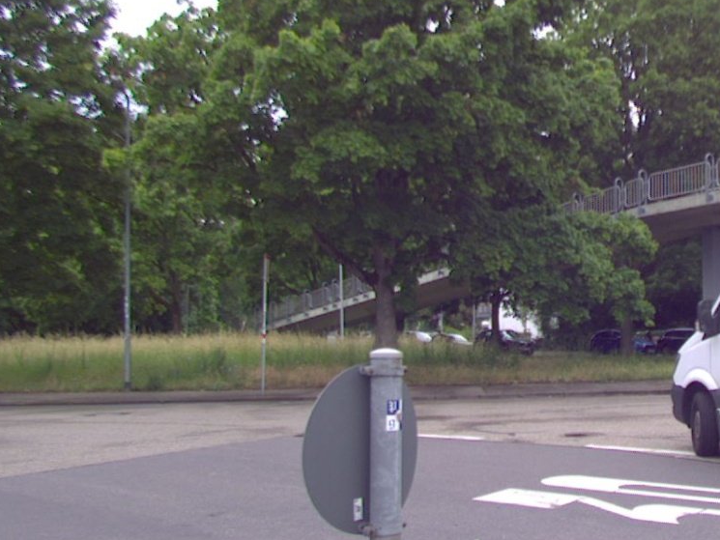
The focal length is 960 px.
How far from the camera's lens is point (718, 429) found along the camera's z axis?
9.30 metres

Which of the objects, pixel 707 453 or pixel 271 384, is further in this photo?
pixel 271 384

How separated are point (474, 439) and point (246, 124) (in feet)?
37.7

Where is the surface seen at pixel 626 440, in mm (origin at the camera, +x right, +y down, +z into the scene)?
(3297, 2076, 11589)

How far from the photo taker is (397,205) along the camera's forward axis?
23.8 meters

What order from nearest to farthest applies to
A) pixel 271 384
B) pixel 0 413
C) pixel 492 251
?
pixel 0 413
pixel 492 251
pixel 271 384

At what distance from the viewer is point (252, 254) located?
25.6 meters

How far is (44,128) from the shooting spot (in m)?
23.6

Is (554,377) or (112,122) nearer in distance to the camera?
(554,377)

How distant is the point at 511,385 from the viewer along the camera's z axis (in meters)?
24.5

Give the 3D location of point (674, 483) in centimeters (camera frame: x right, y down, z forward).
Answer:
(285, 190, 840)

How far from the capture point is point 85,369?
94.4 feet

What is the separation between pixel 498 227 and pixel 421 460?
14119 millimetres

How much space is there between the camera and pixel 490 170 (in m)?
21.9

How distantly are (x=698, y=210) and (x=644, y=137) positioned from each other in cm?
1008

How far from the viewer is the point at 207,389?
993 inches

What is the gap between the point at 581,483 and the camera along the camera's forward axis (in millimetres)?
8592

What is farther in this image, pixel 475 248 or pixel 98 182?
pixel 98 182

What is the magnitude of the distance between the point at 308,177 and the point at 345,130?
1.25m

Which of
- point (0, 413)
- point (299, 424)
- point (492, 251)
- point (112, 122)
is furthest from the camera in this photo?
point (112, 122)

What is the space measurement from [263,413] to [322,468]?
8144 mm

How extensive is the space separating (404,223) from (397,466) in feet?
43.6

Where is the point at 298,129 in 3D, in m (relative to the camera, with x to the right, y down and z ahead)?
(-1.24, -3.00, 22.39)
